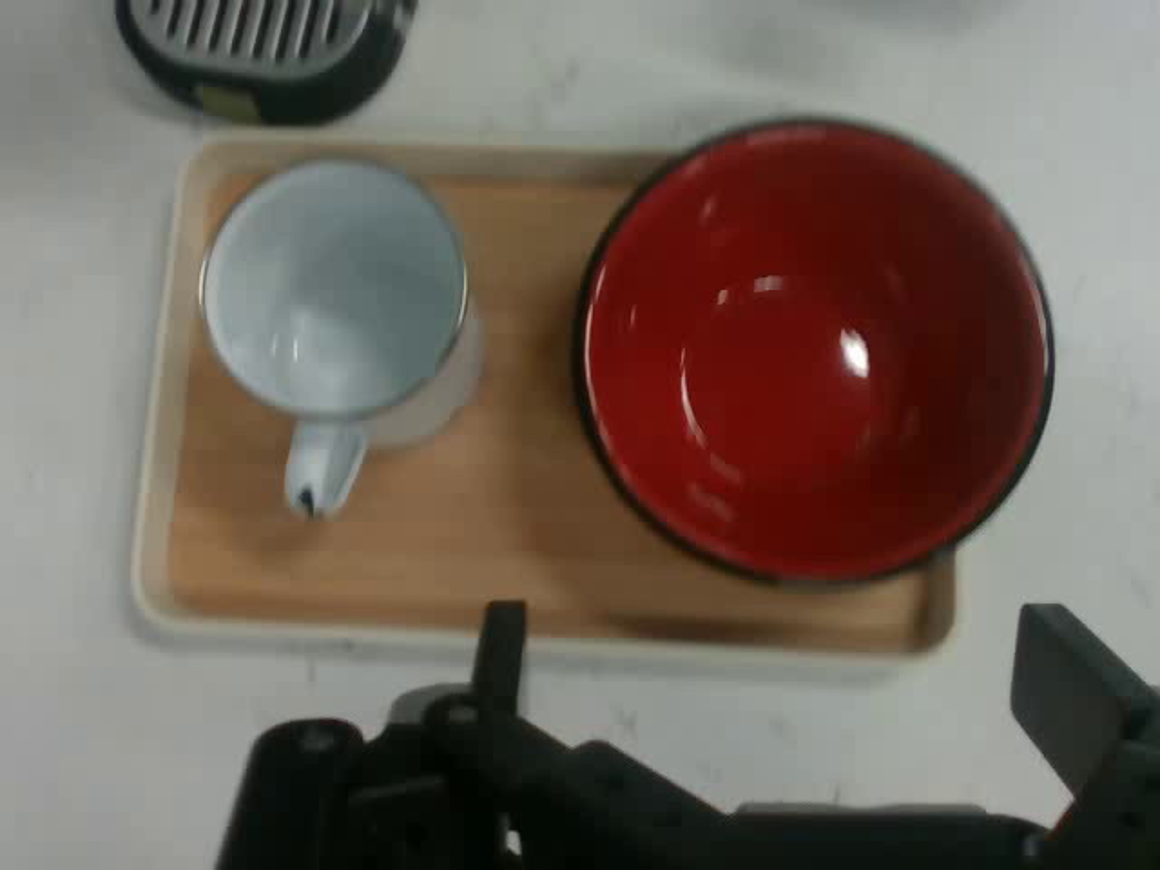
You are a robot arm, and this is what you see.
Prompt: Do you know how wide the empty mug is? Tell me briefly.
Response: Roughly 0.083 metres.

Prompt: Width of the bowl please. Tell me briefly.
Response: 0.161 metres, roughly.

Prompt: Determine the distance from the tray at (510, 526) to the bowl at (816, 343). Tell me briefly.
Response: roughly 0.136 metres

